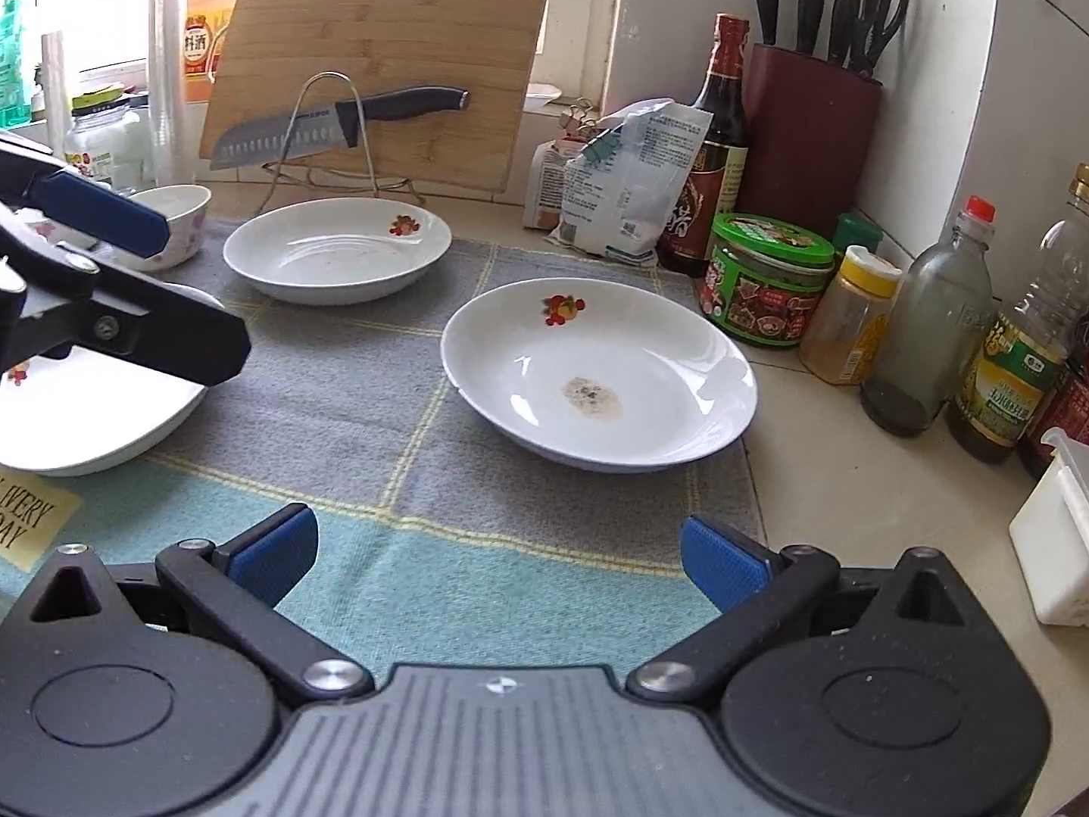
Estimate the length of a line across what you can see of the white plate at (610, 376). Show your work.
True size: about 17.6 cm
Edges: (441, 347), (756, 404)
Apparent size = sqrt((756 - 441)^2 + (404 - 347)^2) = 320 px
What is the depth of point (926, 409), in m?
0.31
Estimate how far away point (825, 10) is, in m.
0.40
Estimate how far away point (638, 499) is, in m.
0.27
